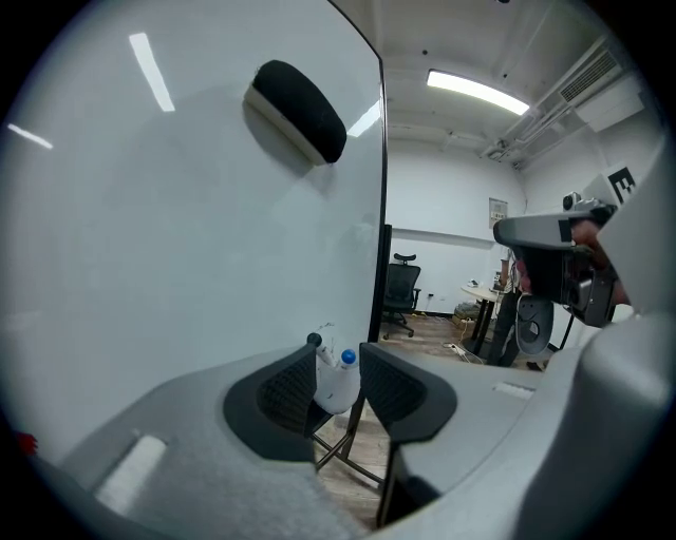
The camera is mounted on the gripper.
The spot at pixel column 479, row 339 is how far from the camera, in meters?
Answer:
1.619 m from the camera.
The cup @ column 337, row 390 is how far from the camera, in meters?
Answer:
0.182 m from the camera.
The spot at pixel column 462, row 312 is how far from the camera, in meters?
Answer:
2.117 m from the camera.
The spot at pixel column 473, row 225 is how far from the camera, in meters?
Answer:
2.174 m from the camera.
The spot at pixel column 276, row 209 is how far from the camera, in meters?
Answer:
0.147 m from the camera.
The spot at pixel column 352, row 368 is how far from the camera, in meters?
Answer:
0.180 m from the camera.
